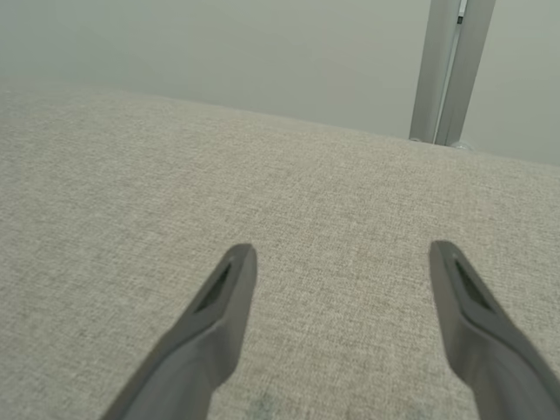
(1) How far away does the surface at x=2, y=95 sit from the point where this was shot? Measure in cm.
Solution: 37.6cm
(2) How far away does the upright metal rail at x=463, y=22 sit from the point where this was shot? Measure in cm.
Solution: 51.3cm
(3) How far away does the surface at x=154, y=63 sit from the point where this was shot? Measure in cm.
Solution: 72.0cm
